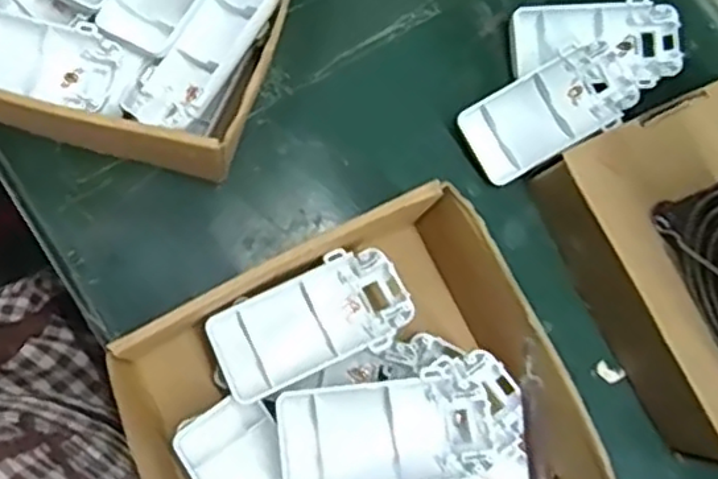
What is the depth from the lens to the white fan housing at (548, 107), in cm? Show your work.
Edge pixels: (467, 149), (631, 56)
Physical size across the view ~ 10.4 cm
Size in the image = sqrt((631 - 467)**2 + (149 - 56)**2) = 189 px
Focal length ~ 760 px
Depth = focal length * physical size / size in the image = 760 * 10.4 / 189 = 41.8 cm
